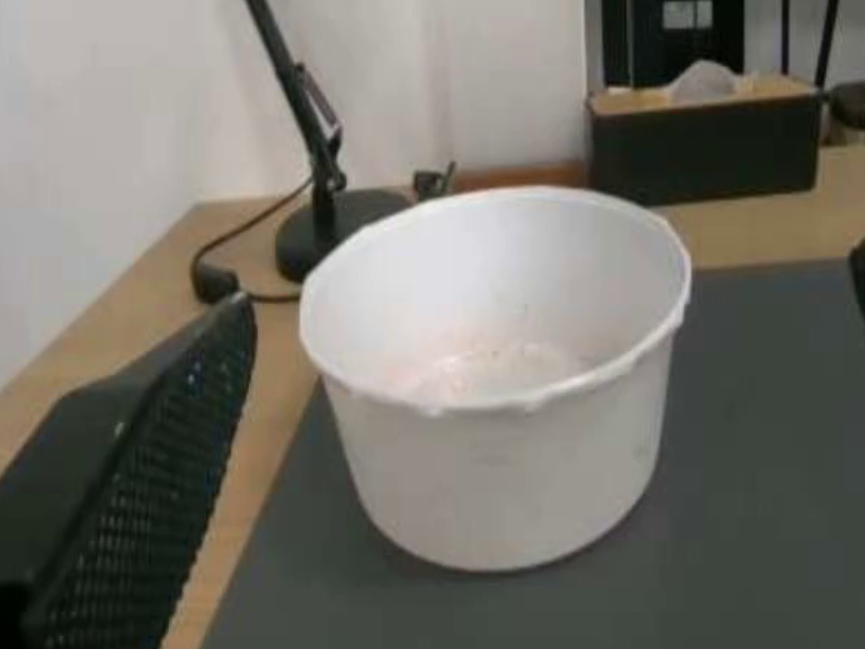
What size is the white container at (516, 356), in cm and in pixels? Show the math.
Real size ≈ 22.8 cm
Edges: (457, 196), (585, 544)
Size in pixels = √((585 - 457)² + (544 - 196)²) = 371 px
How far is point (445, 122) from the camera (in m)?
0.887
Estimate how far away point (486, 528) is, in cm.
36.9
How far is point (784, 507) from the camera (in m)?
0.413
